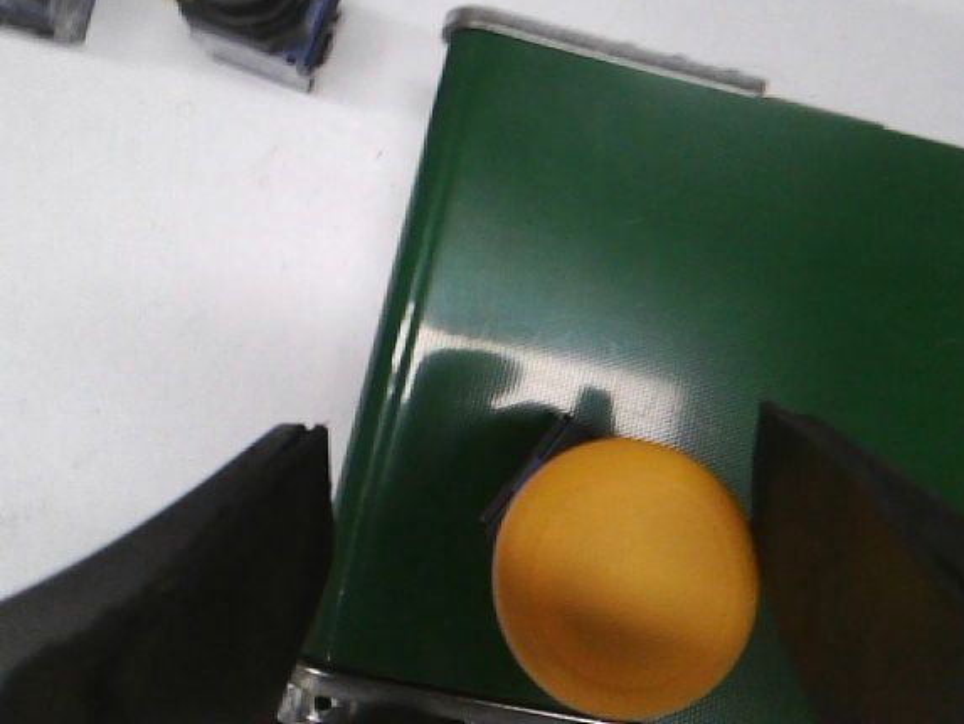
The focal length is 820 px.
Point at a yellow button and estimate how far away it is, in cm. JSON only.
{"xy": [626, 580], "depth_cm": 11.0}
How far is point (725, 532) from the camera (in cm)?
11.4
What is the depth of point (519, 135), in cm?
19.7
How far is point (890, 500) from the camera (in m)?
0.088
